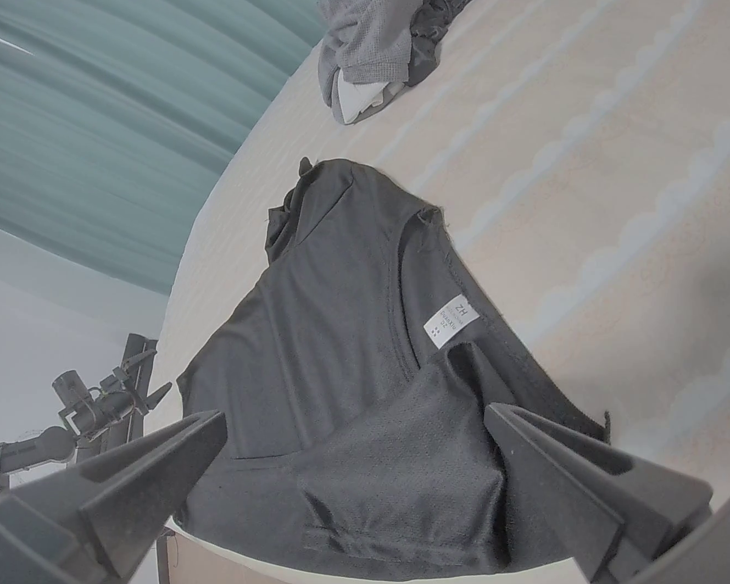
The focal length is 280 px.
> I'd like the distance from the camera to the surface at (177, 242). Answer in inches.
73.5
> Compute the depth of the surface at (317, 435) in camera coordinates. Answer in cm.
21.8
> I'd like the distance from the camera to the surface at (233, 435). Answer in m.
0.315
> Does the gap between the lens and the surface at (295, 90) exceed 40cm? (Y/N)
Y.
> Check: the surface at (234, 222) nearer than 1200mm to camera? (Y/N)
Y.
